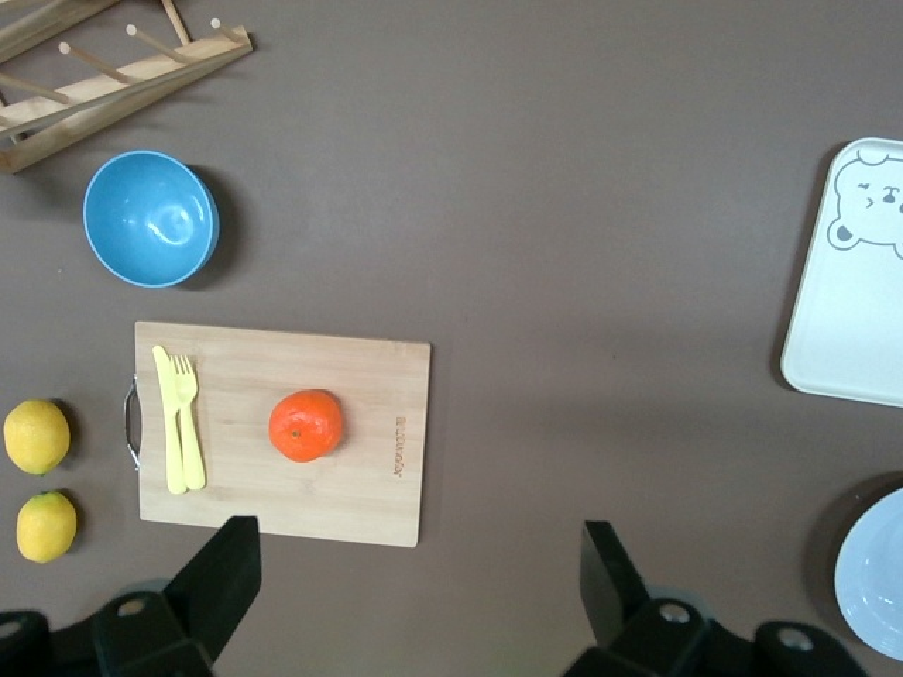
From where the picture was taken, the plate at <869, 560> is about 60.6 cm away.
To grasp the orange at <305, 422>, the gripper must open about 7.8 cm.
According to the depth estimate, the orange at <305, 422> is 55.4 cm from the camera.
